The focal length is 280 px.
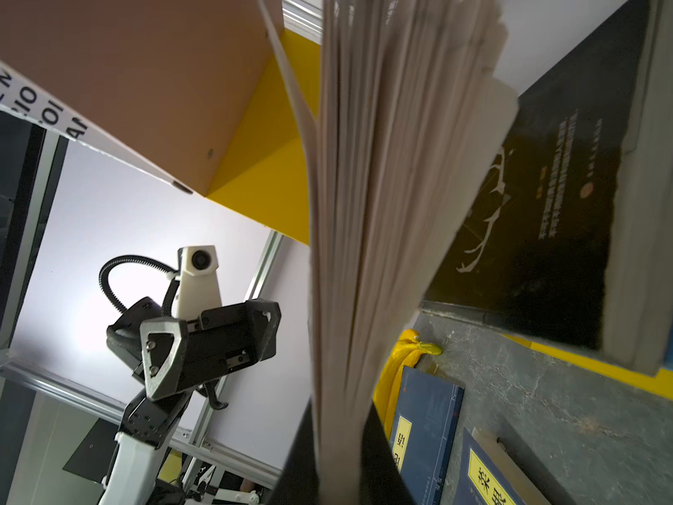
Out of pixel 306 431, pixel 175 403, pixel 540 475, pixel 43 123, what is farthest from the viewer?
pixel 175 403

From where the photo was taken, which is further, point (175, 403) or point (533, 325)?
point (175, 403)

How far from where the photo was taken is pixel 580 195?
0.122 m

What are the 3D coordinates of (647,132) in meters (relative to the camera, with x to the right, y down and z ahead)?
(0.118, -0.043, 0.105)

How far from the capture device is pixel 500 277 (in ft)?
0.514

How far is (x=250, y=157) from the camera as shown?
305 millimetres

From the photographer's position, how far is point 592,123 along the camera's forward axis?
12.6cm

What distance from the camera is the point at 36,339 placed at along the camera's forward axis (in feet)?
2.473

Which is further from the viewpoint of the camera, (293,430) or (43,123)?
(293,430)

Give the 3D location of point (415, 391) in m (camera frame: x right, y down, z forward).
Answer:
(0.136, 0.221, 0.492)

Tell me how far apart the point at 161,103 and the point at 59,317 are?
867 millimetres

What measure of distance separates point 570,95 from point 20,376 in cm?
117.1

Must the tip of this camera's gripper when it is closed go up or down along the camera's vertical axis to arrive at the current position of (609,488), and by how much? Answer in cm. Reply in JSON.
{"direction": "down", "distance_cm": 11.9}

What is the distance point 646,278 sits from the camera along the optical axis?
0.101m

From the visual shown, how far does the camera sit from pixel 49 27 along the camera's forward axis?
109 mm

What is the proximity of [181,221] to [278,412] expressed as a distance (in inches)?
21.12

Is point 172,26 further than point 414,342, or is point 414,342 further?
point 414,342

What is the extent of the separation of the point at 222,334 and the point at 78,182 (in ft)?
2.233

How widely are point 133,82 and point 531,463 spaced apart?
1.432 feet

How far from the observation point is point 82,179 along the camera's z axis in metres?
0.692

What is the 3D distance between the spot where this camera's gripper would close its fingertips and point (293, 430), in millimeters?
811

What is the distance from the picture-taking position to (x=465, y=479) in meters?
0.328

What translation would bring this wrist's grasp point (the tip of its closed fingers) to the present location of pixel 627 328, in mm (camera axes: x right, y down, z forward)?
(103, -23, 4)

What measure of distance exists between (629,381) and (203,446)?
0.909 metres

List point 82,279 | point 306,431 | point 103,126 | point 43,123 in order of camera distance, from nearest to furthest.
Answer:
1. point 306,431
2. point 103,126
3. point 43,123
4. point 82,279

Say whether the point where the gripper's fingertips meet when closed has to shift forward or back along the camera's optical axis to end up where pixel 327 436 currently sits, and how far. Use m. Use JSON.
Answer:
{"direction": "back", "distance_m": 0.039}

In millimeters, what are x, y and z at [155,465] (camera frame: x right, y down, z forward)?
(-243, 268, 390)
